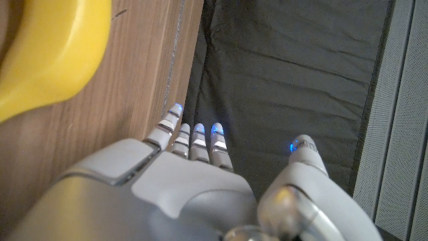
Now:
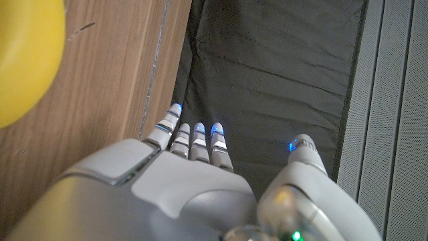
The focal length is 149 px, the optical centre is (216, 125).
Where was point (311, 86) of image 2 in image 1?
[332, 73]
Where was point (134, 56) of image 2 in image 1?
[157, 45]
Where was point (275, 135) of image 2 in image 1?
[292, 126]
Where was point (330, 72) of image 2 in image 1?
[353, 58]
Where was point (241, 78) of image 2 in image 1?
[257, 68]
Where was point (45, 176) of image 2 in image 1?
[90, 152]
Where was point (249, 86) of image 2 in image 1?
[265, 75]
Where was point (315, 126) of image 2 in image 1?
[336, 117]
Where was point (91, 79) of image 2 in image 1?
[123, 65]
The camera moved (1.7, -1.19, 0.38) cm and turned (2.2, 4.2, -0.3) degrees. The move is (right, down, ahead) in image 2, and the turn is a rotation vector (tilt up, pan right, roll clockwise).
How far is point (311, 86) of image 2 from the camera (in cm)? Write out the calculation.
Same point in image 1: (332, 73)
Lens distortion: small
Without the rotation = (332, 73) rotated by (-2.2, -4.2, 0.3) degrees = (314, 82)
Disparity in y = 82 − 86 = -4 px, too small to triangulate
Depth by eye ≈ 69.4 cm
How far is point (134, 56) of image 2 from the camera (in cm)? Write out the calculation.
Same point in image 1: (157, 45)
Lens distortion: small, but non-square pixels can throw off triangulation
Depth by eye ≈ 24.2 cm
